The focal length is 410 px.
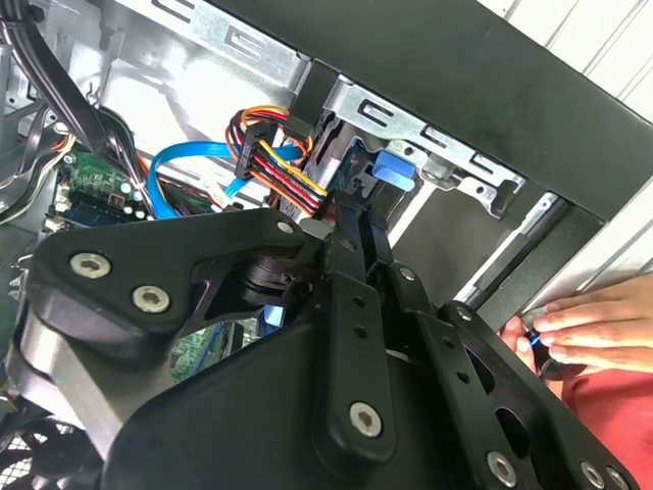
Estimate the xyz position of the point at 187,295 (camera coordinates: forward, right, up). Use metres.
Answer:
(0.075, -0.025, -0.010)

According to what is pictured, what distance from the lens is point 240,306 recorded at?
11.1 cm

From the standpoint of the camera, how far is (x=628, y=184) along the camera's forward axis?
0.150 metres

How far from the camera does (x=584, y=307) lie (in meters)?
0.383

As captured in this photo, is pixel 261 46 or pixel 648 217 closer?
pixel 261 46

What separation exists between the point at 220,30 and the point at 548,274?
0.157m

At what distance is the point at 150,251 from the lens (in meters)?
0.080

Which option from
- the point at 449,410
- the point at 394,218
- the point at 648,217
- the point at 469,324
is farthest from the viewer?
the point at 648,217

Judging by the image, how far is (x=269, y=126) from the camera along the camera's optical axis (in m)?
0.170

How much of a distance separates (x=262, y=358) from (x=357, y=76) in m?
0.093

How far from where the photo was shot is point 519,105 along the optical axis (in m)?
0.134

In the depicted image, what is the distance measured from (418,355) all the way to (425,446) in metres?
0.023

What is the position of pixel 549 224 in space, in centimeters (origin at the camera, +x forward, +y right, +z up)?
(16.2, 9.0, 0.8)

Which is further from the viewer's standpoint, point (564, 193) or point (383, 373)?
point (564, 193)

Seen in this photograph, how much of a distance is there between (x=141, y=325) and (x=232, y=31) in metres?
0.094

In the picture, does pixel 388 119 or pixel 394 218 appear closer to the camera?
pixel 388 119

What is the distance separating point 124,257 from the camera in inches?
2.96

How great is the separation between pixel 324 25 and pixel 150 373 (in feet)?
0.342

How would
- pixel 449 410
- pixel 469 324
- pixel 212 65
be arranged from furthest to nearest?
pixel 212 65, pixel 469 324, pixel 449 410

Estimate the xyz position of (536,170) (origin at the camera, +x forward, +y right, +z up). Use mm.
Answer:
(146, 77, 26)

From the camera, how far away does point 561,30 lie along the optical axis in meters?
0.286

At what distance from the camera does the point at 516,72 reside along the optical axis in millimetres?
128

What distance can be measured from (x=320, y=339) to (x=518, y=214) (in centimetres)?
11.5
